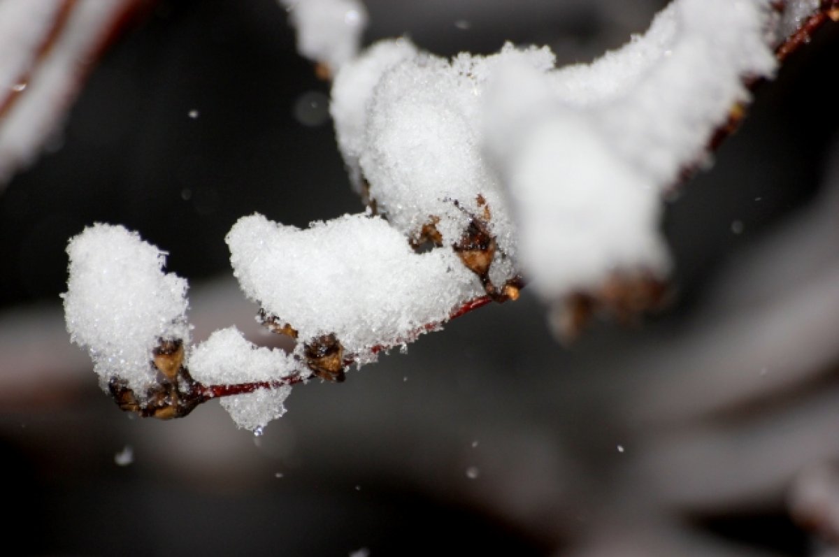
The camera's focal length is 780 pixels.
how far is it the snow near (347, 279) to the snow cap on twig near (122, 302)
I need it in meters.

0.022

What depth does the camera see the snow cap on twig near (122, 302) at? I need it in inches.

3.0

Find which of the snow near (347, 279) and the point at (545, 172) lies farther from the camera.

snow near (347, 279)

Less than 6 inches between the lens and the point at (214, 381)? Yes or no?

Yes.

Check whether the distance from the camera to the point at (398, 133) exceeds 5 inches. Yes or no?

No.

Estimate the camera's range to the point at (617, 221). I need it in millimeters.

51

